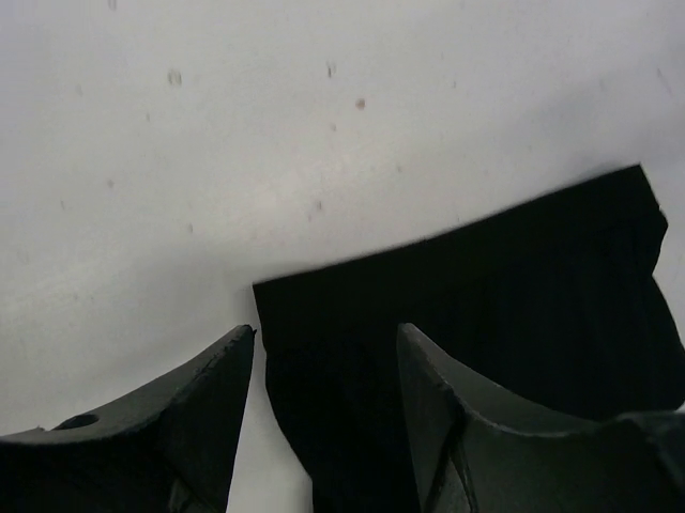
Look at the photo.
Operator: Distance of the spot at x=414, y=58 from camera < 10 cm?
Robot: no
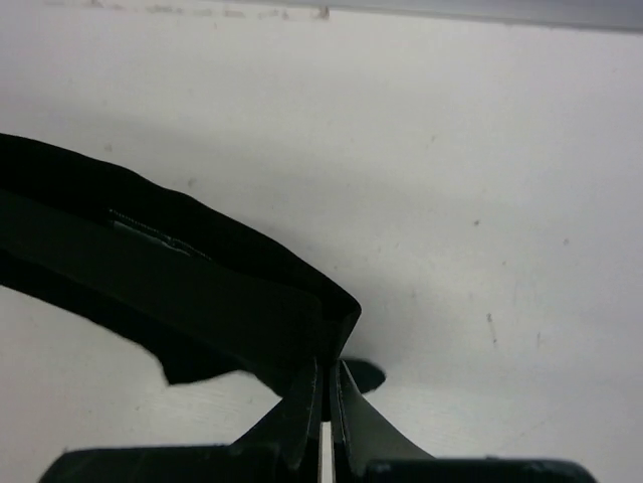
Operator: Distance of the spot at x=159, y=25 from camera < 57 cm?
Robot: yes
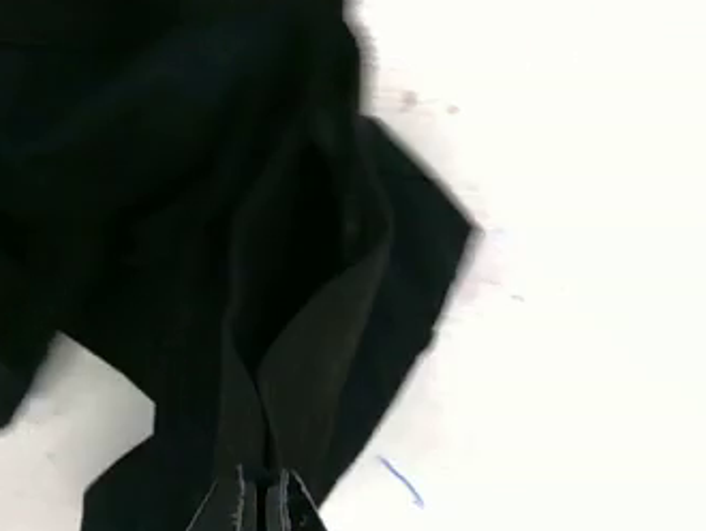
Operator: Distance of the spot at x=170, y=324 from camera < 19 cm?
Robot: no
